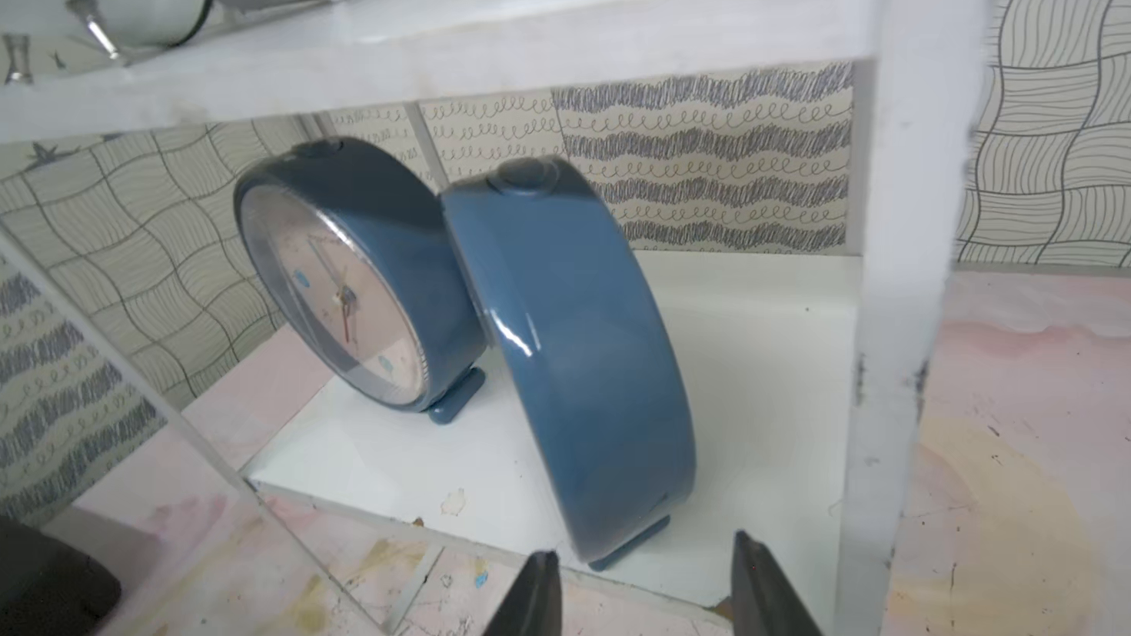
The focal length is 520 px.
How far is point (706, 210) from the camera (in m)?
0.620
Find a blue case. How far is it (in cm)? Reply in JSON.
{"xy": [563, 296], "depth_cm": 12.8}
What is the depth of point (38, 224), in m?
0.505
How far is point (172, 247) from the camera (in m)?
0.606
